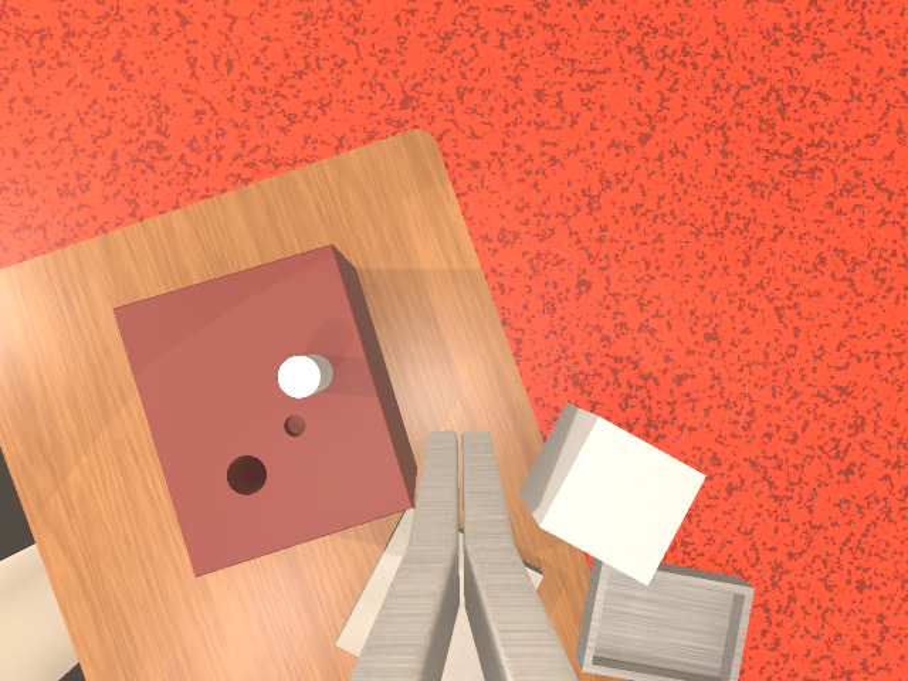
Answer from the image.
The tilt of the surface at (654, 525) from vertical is 90 deg.
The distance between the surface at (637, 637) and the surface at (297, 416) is 19.6 cm.
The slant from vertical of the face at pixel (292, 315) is 90 deg.
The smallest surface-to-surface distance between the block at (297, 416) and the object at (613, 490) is 5.1 cm.
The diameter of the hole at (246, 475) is 1.4 cm.
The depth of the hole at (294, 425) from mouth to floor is 0.6 cm.
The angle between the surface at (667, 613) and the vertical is 90 deg.
